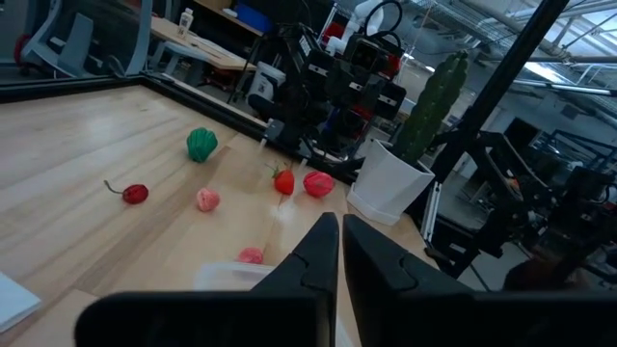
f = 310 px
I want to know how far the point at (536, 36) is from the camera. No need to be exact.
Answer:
approx. 679 mm
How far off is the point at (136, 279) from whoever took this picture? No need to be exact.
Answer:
approx. 275 mm
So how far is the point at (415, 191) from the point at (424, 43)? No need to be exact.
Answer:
approx. 4607 mm
